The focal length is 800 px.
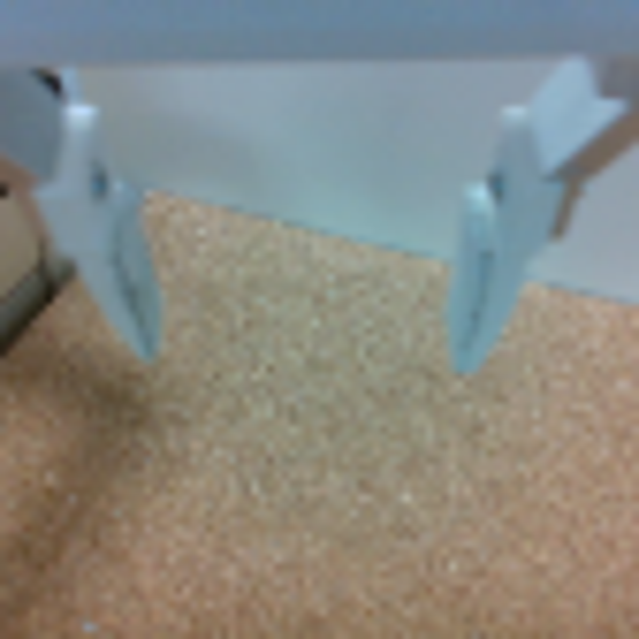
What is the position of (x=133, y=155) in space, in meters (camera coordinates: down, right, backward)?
(-0.098, -0.116, -0.479)

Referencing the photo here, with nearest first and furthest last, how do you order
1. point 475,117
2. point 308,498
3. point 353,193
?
1. point 308,498
2. point 475,117
3. point 353,193

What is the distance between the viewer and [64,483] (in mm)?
330

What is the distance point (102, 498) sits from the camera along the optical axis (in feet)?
1.07

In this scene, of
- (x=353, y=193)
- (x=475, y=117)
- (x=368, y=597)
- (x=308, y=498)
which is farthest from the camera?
(x=353, y=193)

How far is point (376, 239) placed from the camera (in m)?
0.46

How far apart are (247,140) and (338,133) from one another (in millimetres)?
54

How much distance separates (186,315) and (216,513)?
0.388ft

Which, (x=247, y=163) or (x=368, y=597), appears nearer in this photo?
(x=368, y=597)

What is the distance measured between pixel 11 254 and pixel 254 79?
155 millimetres

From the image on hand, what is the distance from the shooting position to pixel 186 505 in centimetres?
32.6

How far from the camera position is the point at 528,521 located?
33.1cm

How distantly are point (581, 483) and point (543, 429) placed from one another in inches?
1.20

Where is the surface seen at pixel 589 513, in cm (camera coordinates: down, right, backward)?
(8.0, 10.9, -33.5)

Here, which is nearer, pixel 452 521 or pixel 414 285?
pixel 452 521

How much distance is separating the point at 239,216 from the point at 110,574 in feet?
0.76

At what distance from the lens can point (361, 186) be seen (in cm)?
44.5

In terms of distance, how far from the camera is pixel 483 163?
416 millimetres

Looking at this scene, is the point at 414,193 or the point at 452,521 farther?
the point at 414,193

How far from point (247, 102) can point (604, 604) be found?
0.30 meters

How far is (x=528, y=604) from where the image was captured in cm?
30.4

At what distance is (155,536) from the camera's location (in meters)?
0.32

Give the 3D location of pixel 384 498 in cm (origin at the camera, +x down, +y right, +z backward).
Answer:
(7.4, 2.4, -33.5)
